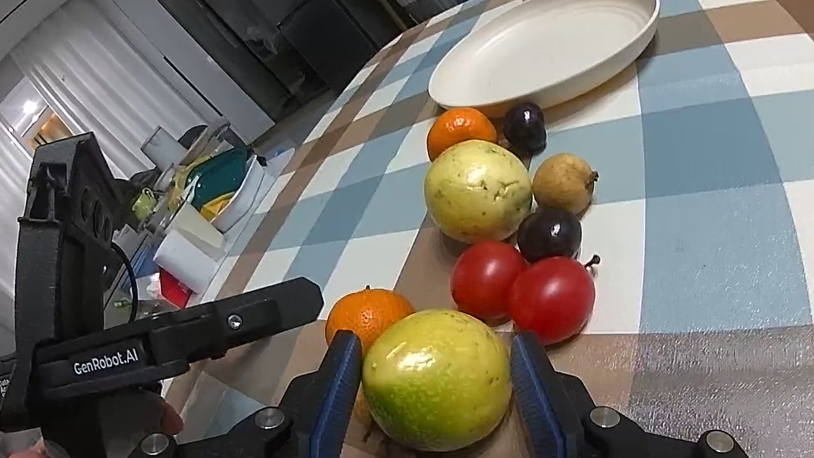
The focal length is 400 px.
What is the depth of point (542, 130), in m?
0.213
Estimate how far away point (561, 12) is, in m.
0.313
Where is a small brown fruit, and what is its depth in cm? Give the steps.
Location: (563, 182)
Endpoints: (535, 174), (592, 192)
Size in the image = √((592 − 535)² + (192 − 174)²) = 60 px
Actual size ≈ 2.6 cm
Distance from the camera = focal length × actual size ÷ size in the image = 400 × 2.6 ÷ 60 = 17.3 cm
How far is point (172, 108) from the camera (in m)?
2.838
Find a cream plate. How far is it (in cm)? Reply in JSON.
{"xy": [566, 40], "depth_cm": 28.5}
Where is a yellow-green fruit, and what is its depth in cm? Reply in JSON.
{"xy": [436, 374], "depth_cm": 10.2}
